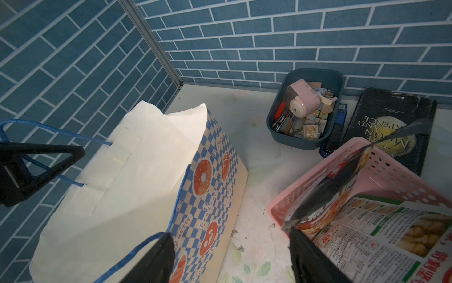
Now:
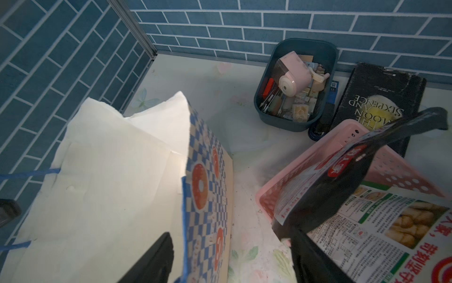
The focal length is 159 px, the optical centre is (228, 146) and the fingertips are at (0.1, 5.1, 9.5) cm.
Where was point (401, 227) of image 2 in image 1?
[412, 237]
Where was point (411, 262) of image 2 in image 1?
[422, 270]
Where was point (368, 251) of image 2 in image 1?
[380, 262]
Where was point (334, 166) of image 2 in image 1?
[334, 169]
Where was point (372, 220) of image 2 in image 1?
[384, 232]
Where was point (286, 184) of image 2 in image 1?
[297, 197]
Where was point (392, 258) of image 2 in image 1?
[403, 267]
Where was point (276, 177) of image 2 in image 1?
[287, 190]
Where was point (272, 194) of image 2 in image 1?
[284, 208]
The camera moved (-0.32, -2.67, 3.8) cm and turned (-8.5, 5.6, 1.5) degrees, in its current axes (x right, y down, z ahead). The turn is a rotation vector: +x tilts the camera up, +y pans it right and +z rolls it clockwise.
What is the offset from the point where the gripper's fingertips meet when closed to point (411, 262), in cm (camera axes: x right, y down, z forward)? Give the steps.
In image 1: (422, 270)
Lens distortion: small
Corrected for the turn = (422, 270) rotated by (8.5, -5.6, -1.5) degrees = (376, 222)
Parallax in y = 222 - 262 = -40 px
Pixels from centre = 222 - 146 = 76 px
Depth = (focal length * move down - pixels from centre * move ahead) / parallax = (159 * (-2.67) - 76 * 3.8) / (-40) = (-424.53 - 288.8) / (-40) = -713.33 / (-40) = 17.8 cm
Right of the camera ≈ 20.7 cm
Down from the camera ≈ 12.1 cm
From the fingertips = (right, down, depth) - fingertips = (20.7, 12.1, 17.8) - (0.1, 5.1, 9.5) = (20.6, 7.0, 8.3) cm
Between the fingers? no
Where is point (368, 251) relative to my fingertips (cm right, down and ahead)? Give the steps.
In image 1: (380, 262)
Lens distortion: small
Corrected for the turn = (380, 262) rotated by (8.5, -5.6, -1.5) degrees = (344, 219)
Parallax in y = 219 - 251 = -32 px
Pixels from centre = 219 - 146 = 73 px
Depth = (focal length * move down - pixels from centre * move ahead) / parallax = (159 * (-2.67) - 73 * 3.8) / (-32) = (-424.53 - 277.4) / (-32) = -701.93 / (-32) = 21.9 cm
Right of the camera ≈ 19.4 cm
Down from the camera ≈ 13.5 cm
From the fingertips = (right, down, depth) - fingertips = (19.4, 13.5, 21.9) - (0.1, 5.1, 9.5) = (19.3, 8.4, 12.4) cm
Between the fingers? no
